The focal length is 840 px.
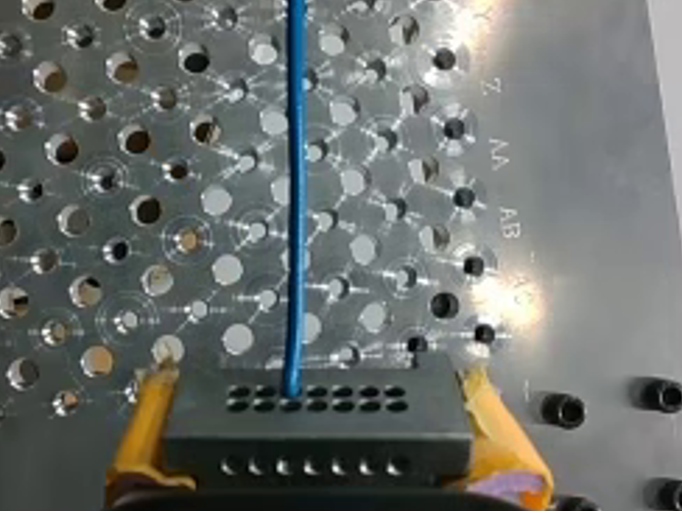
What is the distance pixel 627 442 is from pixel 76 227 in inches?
6.71

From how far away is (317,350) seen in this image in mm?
239

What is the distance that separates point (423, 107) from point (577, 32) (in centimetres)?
5.0

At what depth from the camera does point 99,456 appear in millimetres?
231

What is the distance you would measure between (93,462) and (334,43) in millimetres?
137

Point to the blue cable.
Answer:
[294, 166]

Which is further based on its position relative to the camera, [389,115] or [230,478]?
[389,115]

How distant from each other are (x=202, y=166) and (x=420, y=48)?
7.1 centimetres

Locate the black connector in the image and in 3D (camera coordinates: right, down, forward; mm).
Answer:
(320, 417), at (-3, 22, 111)

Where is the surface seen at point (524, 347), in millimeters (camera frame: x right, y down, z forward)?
(53, 27, 247)

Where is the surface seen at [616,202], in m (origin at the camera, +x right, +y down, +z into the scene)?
(0.080, -0.015, 0.251)

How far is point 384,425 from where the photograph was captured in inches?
4.31

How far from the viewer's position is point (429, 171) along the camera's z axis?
24.5 centimetres

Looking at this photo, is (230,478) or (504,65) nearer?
(230,478)

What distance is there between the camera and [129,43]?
9.25 inches

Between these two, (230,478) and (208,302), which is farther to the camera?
(208,302)

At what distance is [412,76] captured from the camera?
24.5 cm

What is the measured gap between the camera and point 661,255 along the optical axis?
0.828ft

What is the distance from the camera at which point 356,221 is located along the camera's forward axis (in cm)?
24.2
